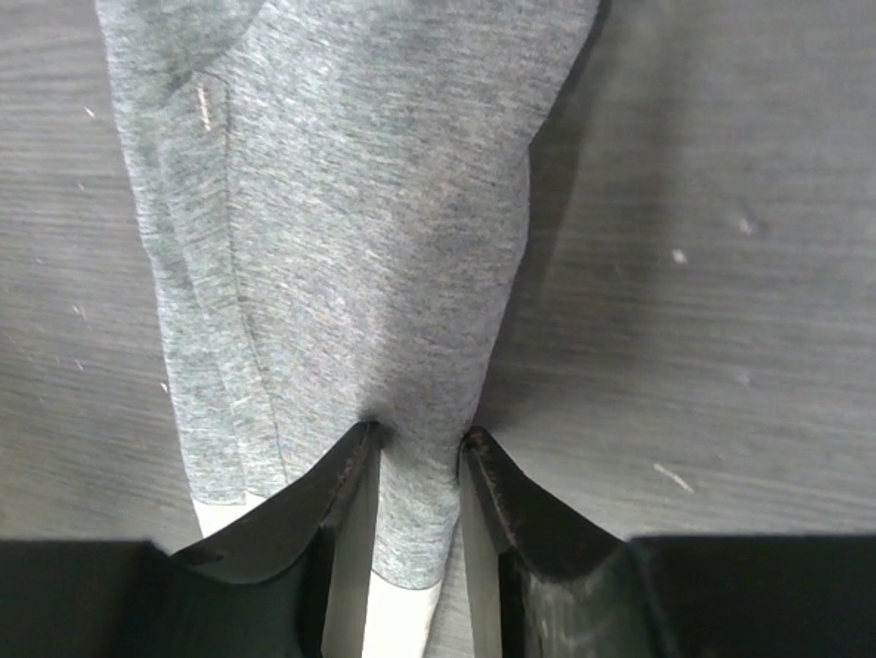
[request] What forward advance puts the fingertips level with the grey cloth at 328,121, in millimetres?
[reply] The grey cloth at 328,121 is 33 millimetres ahead.
